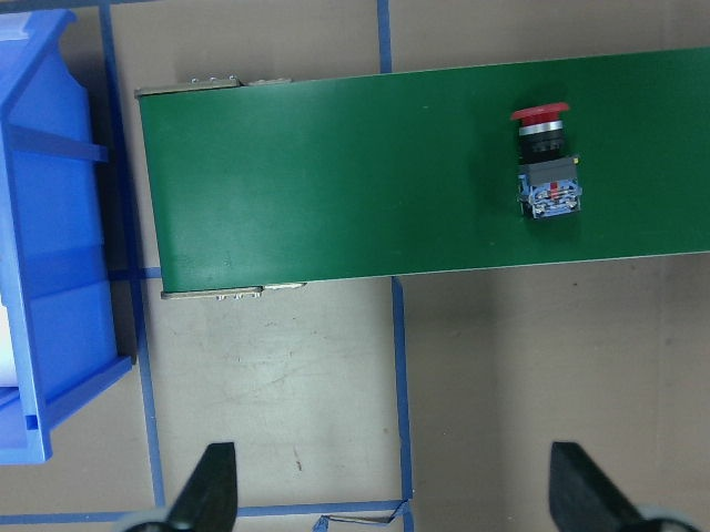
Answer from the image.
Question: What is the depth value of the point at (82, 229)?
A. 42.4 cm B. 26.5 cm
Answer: A. 42.4 cm

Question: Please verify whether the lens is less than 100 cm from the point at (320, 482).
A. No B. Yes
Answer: B. Yes

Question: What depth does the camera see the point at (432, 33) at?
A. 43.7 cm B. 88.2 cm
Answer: A. 43.7 cm

